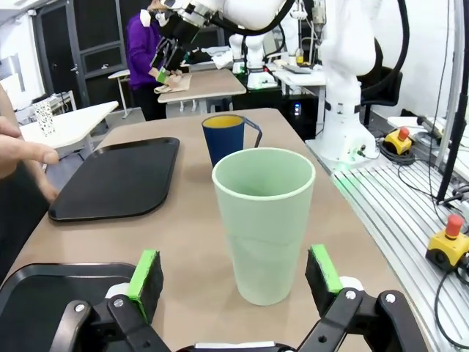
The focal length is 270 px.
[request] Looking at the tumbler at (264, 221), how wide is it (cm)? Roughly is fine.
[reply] 7 centimetres, roughly.
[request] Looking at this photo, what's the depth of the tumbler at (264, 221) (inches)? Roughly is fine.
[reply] 8 inches from the camera.
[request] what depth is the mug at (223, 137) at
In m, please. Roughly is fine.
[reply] Roughly 0.45 metres from the viewpoint.
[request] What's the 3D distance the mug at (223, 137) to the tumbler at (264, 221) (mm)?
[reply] About 275 millimetres, straight-line.
